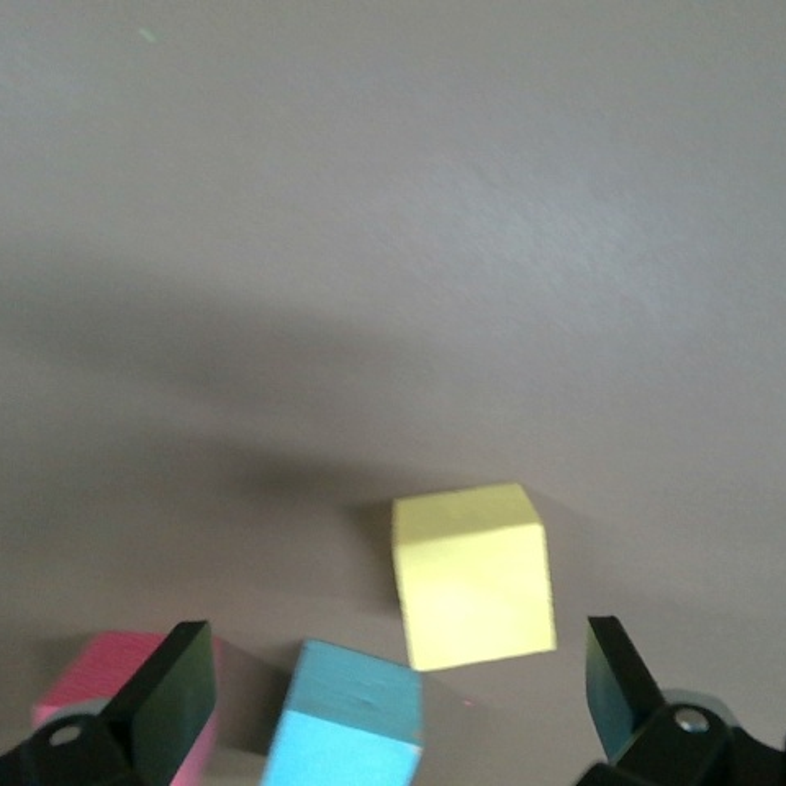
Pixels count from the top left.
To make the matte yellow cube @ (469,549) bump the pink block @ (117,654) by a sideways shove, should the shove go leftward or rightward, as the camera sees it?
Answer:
leftward
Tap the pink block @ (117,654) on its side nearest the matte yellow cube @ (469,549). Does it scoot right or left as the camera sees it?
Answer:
left
